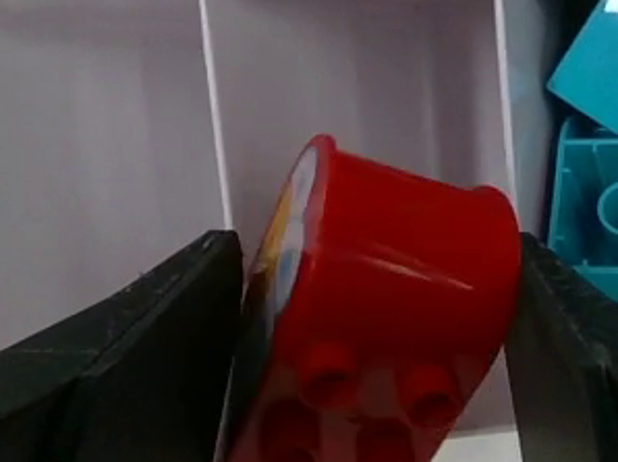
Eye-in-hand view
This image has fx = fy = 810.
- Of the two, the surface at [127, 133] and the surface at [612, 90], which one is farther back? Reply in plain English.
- The surface at [127, 133] is farther.
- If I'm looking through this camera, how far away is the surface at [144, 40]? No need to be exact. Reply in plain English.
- 20 cm.
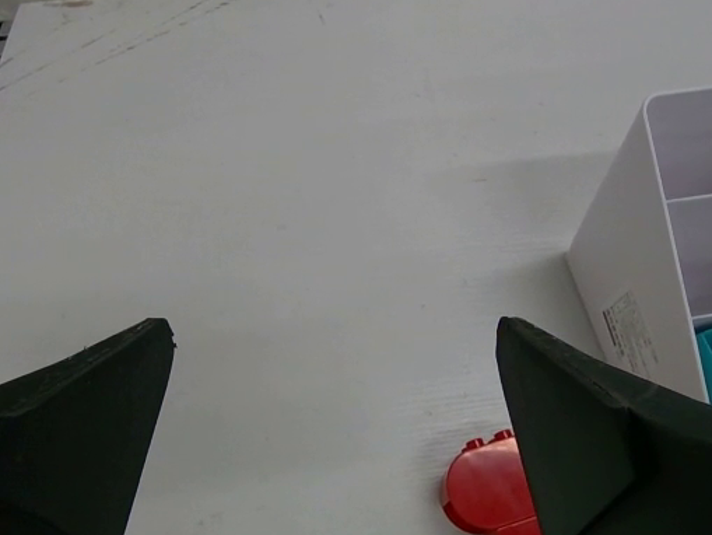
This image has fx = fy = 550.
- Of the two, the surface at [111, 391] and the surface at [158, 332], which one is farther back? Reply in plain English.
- The surface at [158, 332] is farther.
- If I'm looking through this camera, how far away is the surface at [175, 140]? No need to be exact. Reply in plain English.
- 43 cm.
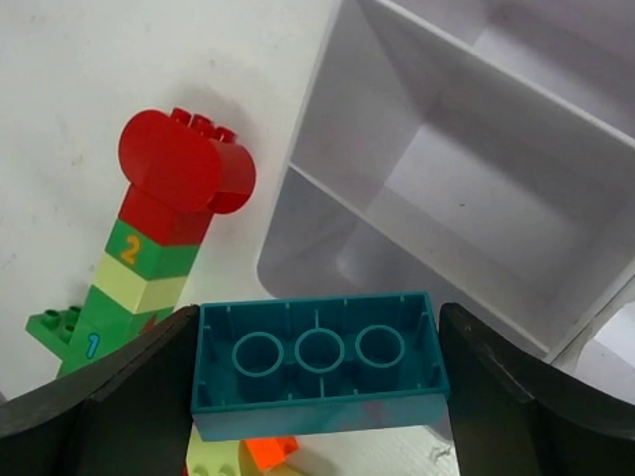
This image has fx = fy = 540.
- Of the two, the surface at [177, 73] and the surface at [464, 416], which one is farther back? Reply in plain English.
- The surface at [177, 73] is farther.
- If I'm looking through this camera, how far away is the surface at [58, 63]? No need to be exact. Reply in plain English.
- 33 cm.
